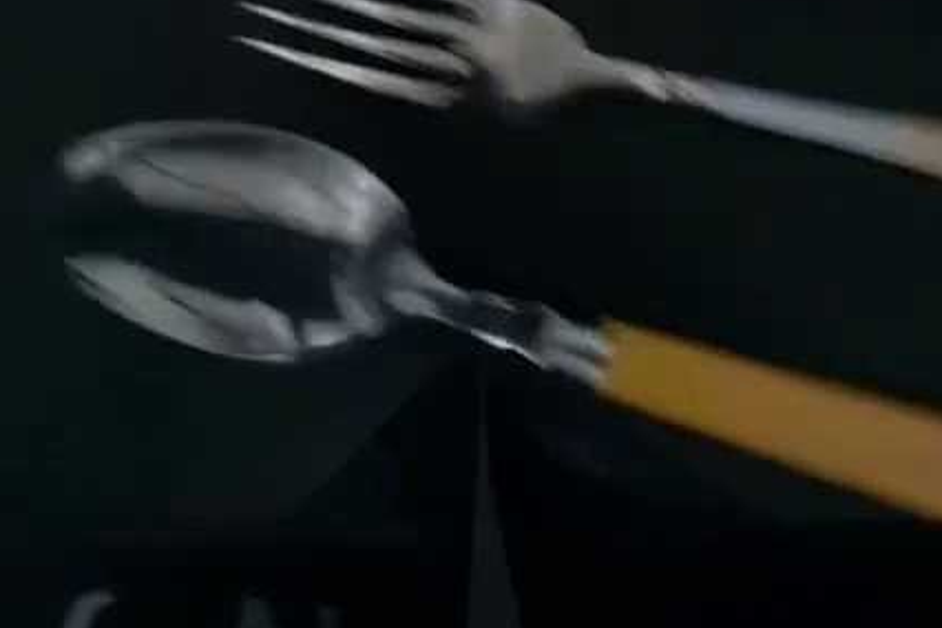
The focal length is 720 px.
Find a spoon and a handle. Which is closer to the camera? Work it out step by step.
Spoon: pixel (292, 277), depth ≈ 14.5 cm
Handle: pixel (936, 465), depth ≈ 16.6 cm
Comparison: 14.5 < 16.6
Closer: spoon
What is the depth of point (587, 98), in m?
0.147
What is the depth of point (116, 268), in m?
0.148
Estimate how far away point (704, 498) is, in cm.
6.4
